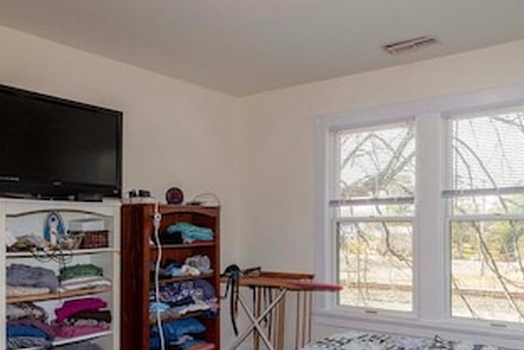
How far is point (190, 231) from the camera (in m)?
3.557
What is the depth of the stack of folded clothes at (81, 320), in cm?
301.2
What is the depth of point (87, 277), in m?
2.955
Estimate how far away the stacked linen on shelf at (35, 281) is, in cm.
271.1
